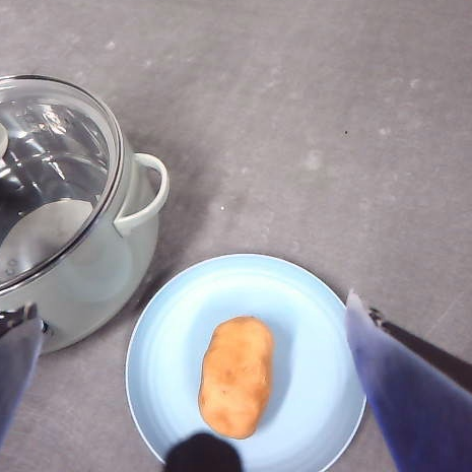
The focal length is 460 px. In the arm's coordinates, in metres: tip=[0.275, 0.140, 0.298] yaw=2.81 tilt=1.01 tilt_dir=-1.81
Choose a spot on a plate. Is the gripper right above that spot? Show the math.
Plate: pixel (169, 351)
Spot straight below the gripper: (242, 471)
Gap right in the picture ≈ -0.061 m
Gap up in the picture ≈ 0.095 m
Picture right, in the arm's axes = (cos(yaw), sin(yaw)) = (cos(2.81), sin(2.81)) = (-0.946, 0.326)
Picture up, in the arm's axes = (-sin(yaw), cos(yaw)) = (-0.326, -0.946)
Move = gap right · picture right + gap up · picture up = -0.061 · (-0.946, 0.326) + 0.095 · (-0.326, -0.946) = (0.027, -0.110) m
Goal = tip + move = (0.275, 0.140) + (0.027, -0.110) = (0.302, 0.030) m
Distance to move = √(0.027² + (-0.110)²) = 0.113 m
Lined up (within 0.02 m)? 0.113 ≥ 0.02, so no
